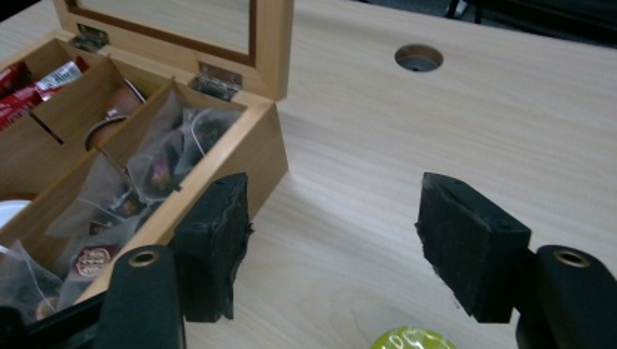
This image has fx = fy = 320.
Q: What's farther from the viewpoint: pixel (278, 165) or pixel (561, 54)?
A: pixel (561, 54)
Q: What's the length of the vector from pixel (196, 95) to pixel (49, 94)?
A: 4.6 inches
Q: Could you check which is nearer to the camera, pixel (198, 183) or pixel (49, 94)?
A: pixel (198, 183)
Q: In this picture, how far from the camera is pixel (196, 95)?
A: 8.8 inches
